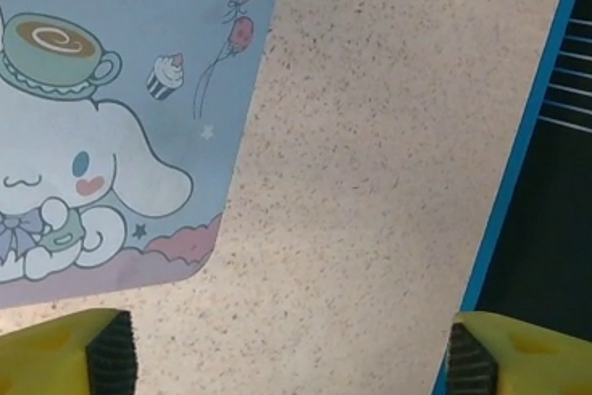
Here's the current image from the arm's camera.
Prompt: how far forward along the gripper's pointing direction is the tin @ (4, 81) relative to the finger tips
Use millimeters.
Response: Approximately 85mm

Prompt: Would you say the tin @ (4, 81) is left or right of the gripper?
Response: Left

